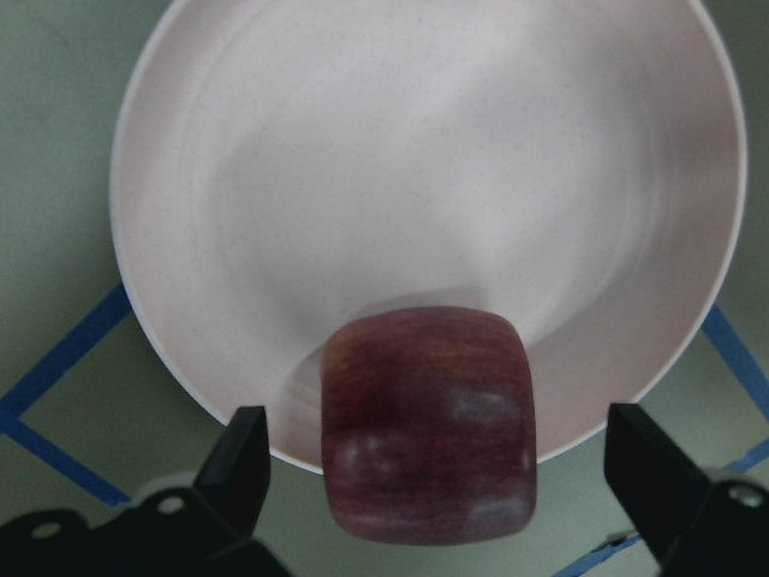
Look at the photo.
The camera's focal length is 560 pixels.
1. How far must the arm move sideways so the gripper is aligned with the apple?
0.1 inches left
2. aligned with the plate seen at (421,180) within 1 inch?
a. No
b. Yes
a
3. The apple — depth?
a. 12.5 inches
b. 5.9 inches
b
4. What advance is still needed to bring the fingertips level with the plate?
a. 2.0 inches
b. 1.3 inches
a
